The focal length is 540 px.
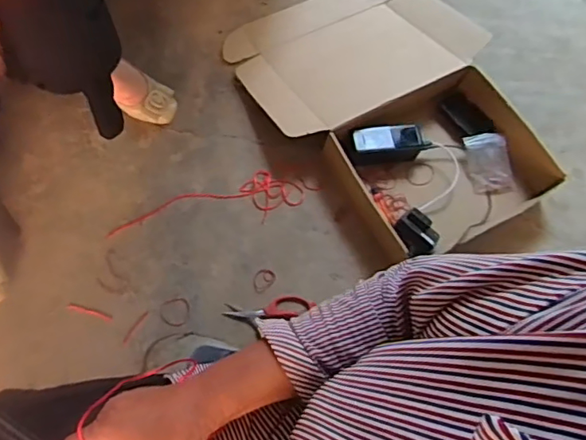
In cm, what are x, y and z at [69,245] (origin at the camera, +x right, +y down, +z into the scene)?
(-38.8, 4.6, 89.0)

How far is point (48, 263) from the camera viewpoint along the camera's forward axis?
0.876 meters

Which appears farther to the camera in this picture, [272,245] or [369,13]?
[369,13]

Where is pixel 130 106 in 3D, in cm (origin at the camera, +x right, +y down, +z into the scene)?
(-30.7, -21.3, 97.2)

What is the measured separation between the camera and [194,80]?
103.8cm

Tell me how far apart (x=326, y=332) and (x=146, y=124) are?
26.55 inches

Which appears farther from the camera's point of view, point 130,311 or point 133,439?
point 130,311

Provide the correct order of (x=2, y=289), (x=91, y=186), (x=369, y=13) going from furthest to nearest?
(x=369, y=13) > (x=91, y=186) > (x=2, y=289)

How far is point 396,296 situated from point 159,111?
68.6 centimetres

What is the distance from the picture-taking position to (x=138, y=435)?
1.379 feet

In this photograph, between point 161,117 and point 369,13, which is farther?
point 369,13

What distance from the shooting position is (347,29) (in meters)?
1.132

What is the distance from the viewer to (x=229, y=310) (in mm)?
907

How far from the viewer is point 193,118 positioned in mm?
1016

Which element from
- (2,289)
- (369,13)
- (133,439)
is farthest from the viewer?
(369,13)

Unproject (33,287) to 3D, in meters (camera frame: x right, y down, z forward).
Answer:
(-0.443, 0.116, 0.869)

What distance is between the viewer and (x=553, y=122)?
1097 millimetres

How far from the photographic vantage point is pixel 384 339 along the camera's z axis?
45.9cm

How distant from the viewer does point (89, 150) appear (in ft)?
3.126

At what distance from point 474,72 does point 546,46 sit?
0.191 metres

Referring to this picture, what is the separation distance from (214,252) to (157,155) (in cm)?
21.5

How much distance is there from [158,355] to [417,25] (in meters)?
0.802

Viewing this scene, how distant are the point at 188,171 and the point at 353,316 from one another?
58.6 cm
